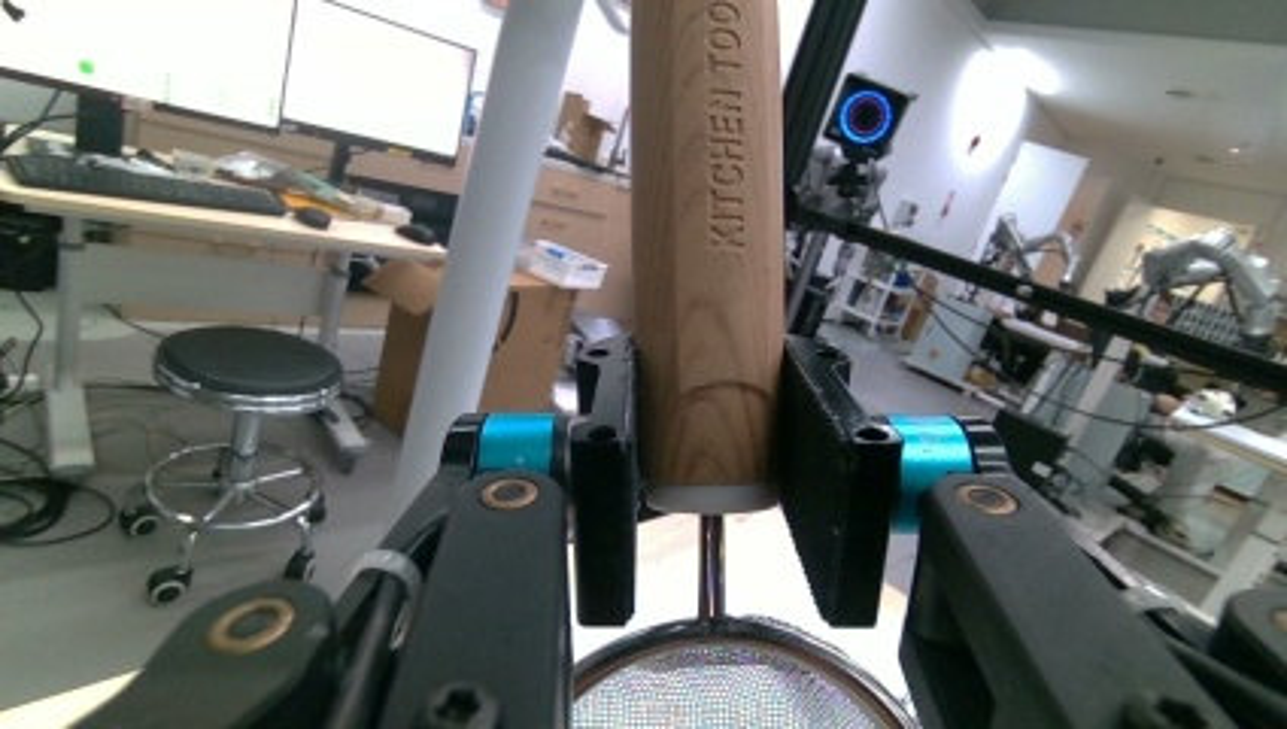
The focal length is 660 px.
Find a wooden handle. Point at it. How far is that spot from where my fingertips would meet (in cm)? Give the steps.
Where the fingertips would meet: pixel (700, 408), depth ≈ 11.4 cm
Wooden handle: pixel (702, 41), depth ≈ 10.1 cm
Ahead = object depth − fingertip depth = 10.1 − 11.4 = -1.3 cm
Right of the fingertips ≈ -0.1 cm
Down from the fingertips ≈ -5.7 cm
Total distance = √(ahead² + right² + down²) = √((-1.3)² + (-0.1)² + (-5.7)²) = 5.8 cm
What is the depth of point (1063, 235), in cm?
511.7
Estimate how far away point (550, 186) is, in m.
2.984
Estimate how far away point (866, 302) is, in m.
6.016
